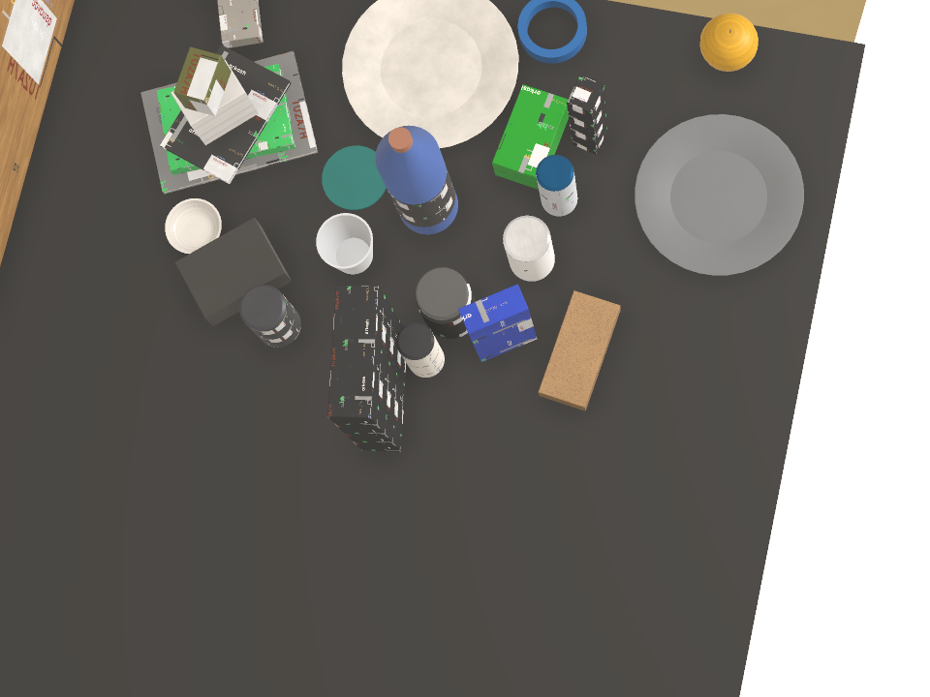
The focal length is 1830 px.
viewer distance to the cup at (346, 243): 268 centimeters
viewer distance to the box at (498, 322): 244 centimeters
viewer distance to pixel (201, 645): 258 centimeters
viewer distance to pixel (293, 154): 271 centimeters
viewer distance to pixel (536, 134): 262 centimeters
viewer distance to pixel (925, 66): 361 centimeters
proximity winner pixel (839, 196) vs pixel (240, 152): Pixel (240, 152)
